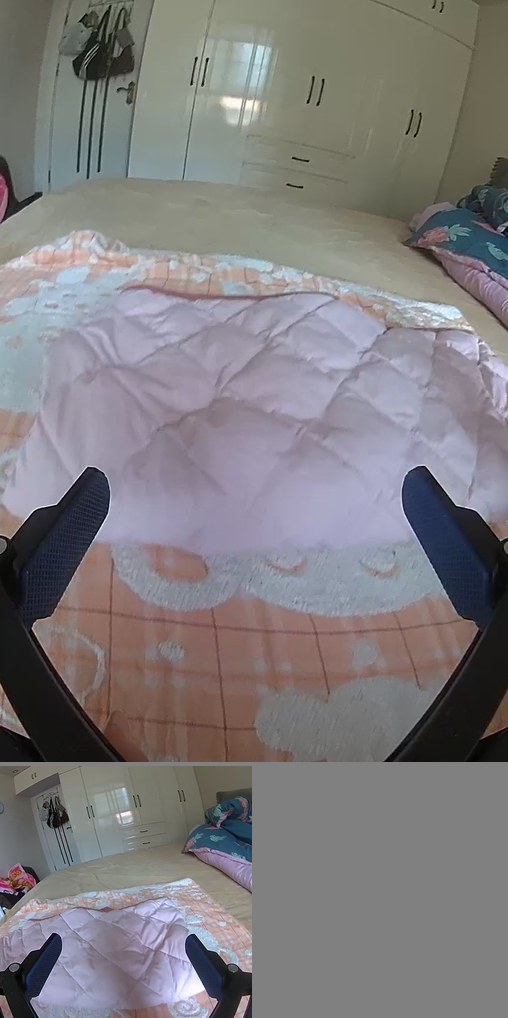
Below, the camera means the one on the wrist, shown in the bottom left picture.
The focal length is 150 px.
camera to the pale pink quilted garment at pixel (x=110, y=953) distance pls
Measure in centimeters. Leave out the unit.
28
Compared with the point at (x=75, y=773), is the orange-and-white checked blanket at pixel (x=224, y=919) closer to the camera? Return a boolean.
True
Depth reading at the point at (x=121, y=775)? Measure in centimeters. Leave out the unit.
200
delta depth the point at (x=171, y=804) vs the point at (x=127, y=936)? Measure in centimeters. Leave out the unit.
190
